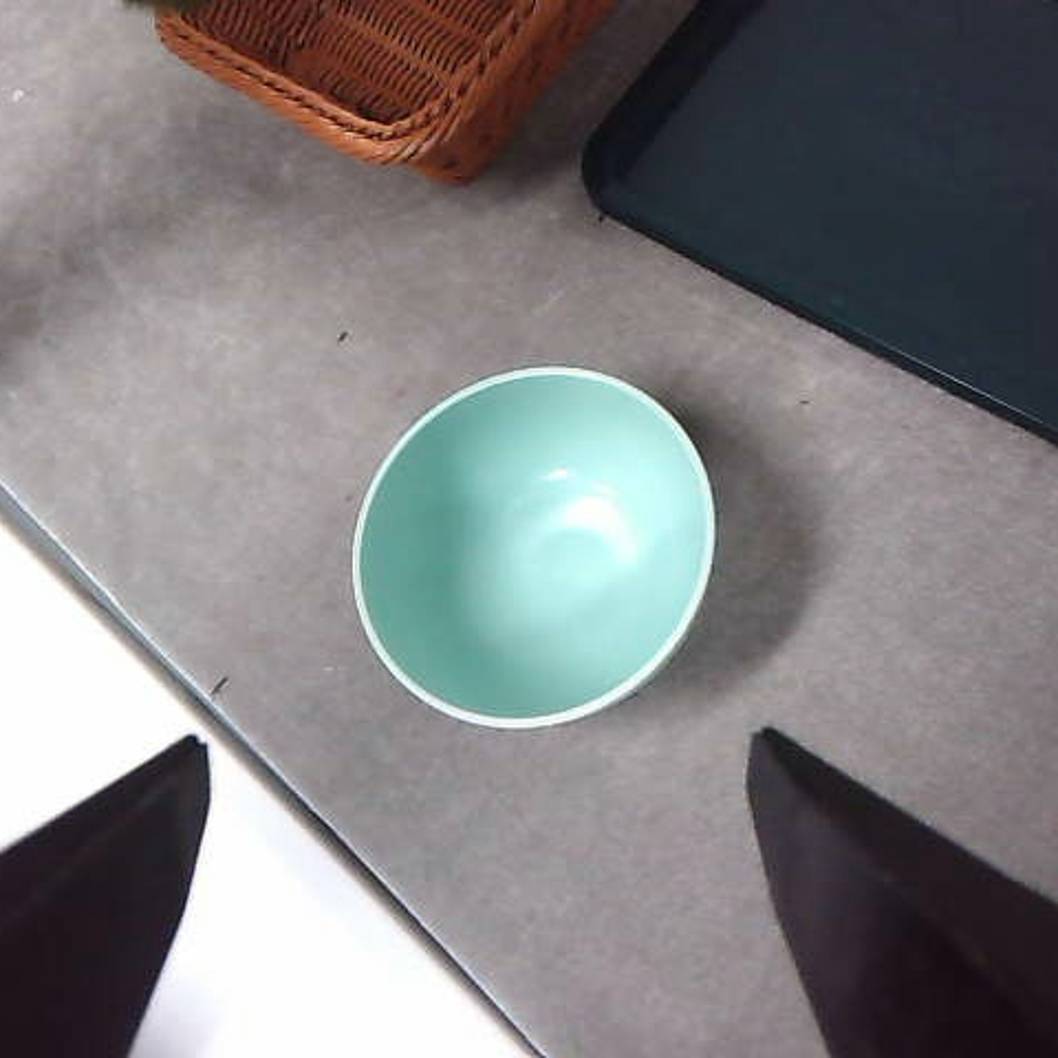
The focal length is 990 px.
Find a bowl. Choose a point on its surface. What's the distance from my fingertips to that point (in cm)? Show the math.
Where the fingertips would meet: pixel (486, 764), depth ≈ 12.3 cm
Bowl: pixel (536, 534), depth ≈ 36.9 cm
Forward = object depth - fingertip depth = 36.9 - 12.3 = 24.6 cm
Right of the fingertips ≈ 2.1 cm
Down from the fingertips ≈ -2.6 cm
Total distance = √(forward² + right² + down²) = √(24.6² + 2.1² + (-2.6)²) = 24.8 cm
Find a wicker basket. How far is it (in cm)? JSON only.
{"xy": [384, 98], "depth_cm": 46.7}
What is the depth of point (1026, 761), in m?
0.296
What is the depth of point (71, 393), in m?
0.482
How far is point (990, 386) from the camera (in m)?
0.330
